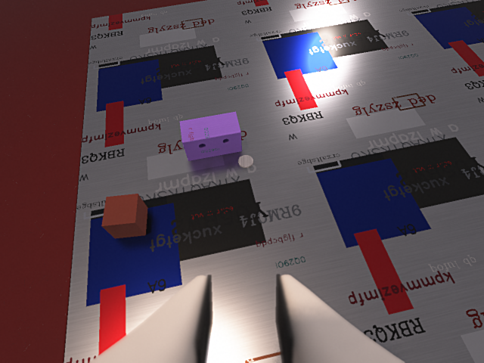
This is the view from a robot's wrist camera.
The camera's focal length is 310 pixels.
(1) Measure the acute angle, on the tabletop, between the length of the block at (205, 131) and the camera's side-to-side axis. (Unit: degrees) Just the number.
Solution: 11
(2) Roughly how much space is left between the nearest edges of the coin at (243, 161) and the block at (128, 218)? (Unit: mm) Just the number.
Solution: 116
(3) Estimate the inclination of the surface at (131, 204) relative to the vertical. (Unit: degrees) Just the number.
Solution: 90
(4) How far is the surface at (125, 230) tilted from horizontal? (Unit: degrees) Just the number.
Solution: 90
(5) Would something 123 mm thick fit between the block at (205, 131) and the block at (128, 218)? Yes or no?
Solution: No
